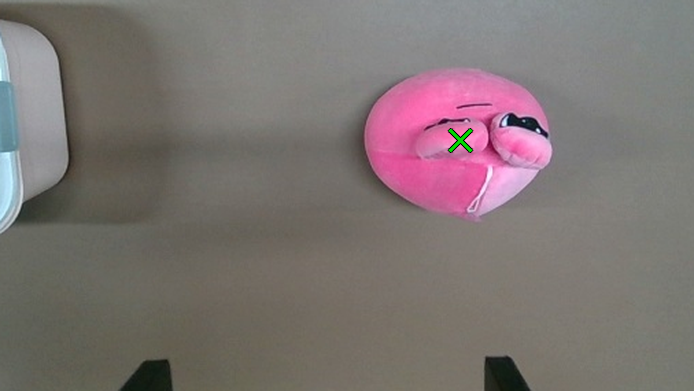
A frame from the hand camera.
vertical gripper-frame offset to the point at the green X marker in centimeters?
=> 5.6 centimetres up
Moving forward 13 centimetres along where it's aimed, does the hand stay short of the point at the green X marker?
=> Yes
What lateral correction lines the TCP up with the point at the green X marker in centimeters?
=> 9.3 centimetres right
